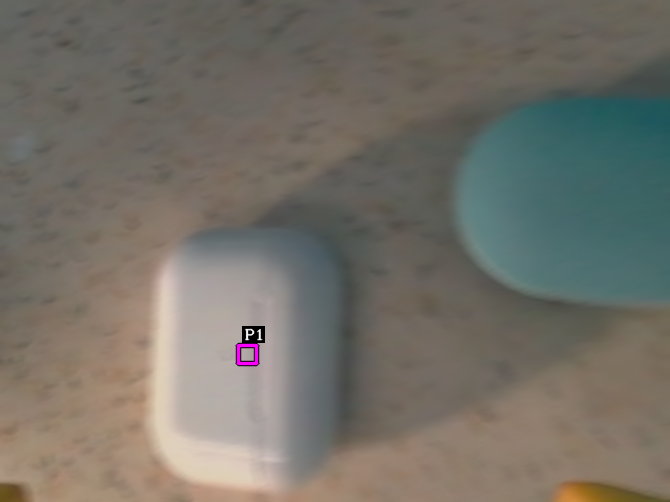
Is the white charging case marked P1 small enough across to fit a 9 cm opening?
yes
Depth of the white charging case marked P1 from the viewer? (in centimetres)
17.2 cm
